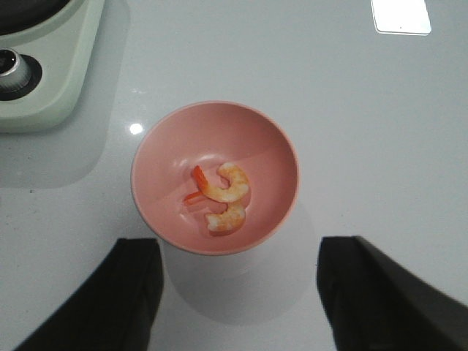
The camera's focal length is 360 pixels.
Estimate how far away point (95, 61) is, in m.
0.405
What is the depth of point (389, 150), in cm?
36.6
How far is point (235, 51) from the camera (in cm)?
41.8
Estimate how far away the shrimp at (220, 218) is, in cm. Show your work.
Actual size ≈ 3.4 cm
Edges: (207, 221), (245, 213)
Apparent size = √((245 − 207)² + (221 − 213)²) = 39 px
Distance from the camera = focal length × actual size / apparent size = 360 × 3.4 / 39 = 31.4 cm
